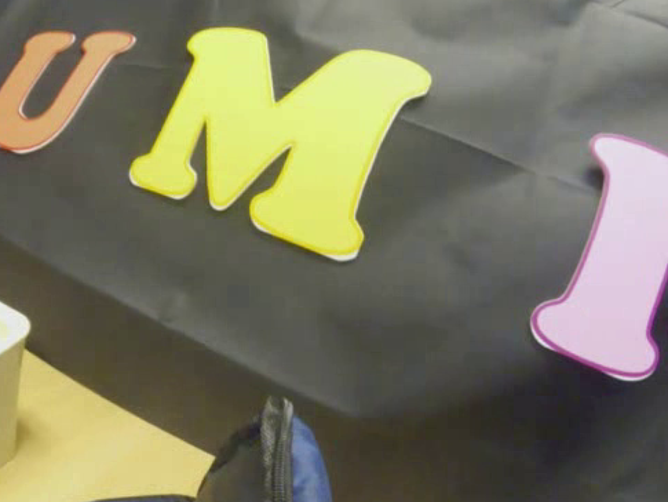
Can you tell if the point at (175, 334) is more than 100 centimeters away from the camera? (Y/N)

N

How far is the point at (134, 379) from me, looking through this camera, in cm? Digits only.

57.8

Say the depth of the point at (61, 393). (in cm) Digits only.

56.6

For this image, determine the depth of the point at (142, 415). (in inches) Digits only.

23.1

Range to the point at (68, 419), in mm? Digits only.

512

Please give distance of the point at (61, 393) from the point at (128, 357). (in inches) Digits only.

5.6

